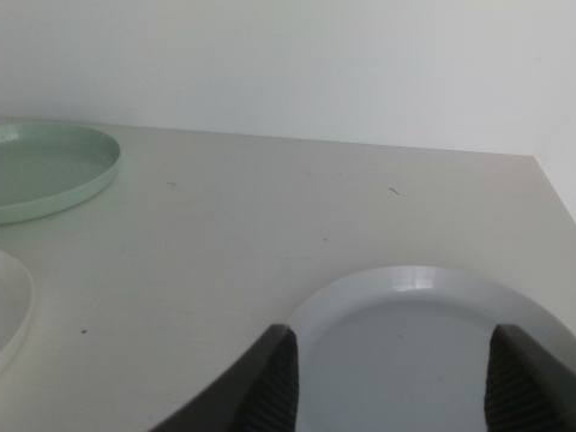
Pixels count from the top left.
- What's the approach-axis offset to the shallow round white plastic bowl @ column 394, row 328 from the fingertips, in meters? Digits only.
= 0.211
